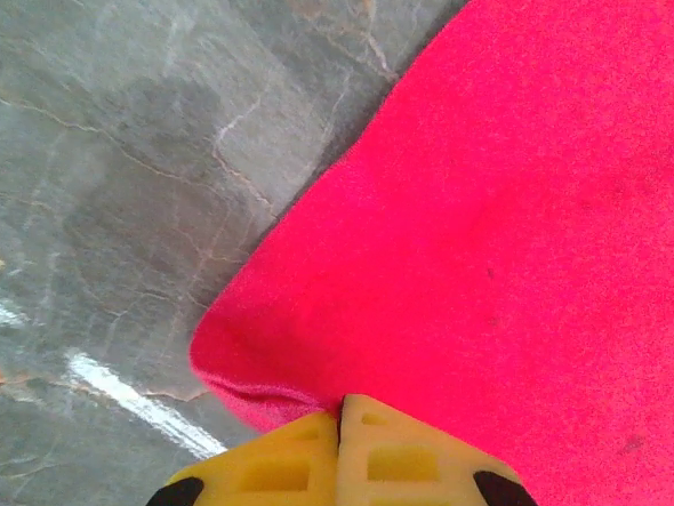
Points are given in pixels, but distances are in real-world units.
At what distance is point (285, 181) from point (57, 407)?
3.70 inches

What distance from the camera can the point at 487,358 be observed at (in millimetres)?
170

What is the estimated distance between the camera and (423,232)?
0.150 m

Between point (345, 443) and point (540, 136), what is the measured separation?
130 millimetres

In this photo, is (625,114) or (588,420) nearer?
(625,114)

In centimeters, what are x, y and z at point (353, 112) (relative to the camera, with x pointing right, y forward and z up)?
(0.5, 13.8, 4.3)

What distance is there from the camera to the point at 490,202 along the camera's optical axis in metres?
0.156

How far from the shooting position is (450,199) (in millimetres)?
150

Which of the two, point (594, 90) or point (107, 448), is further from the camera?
point (594, 90)

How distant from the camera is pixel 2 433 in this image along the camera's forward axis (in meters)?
0.125

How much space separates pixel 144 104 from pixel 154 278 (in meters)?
0.048

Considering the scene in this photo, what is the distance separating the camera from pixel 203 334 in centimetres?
13.8

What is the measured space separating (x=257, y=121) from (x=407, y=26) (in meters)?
0.055

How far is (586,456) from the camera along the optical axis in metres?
0.204

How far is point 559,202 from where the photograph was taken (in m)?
0.166

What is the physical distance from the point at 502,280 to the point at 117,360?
0.132 metres

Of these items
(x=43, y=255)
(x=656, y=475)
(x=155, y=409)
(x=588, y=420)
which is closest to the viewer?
(x=43, y=255)

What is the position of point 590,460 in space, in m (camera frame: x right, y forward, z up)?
(0.117, 0.205, -0.096)

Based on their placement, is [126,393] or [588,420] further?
[588,420]

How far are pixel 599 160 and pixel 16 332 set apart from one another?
0.199 m

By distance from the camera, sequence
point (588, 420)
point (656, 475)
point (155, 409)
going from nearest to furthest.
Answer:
point (155, 409), point (588, 420), point (656, 475)

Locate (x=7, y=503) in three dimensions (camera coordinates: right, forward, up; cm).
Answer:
(-9.8, 13.1, -7.4)

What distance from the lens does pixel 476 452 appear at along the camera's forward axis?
6.9cm
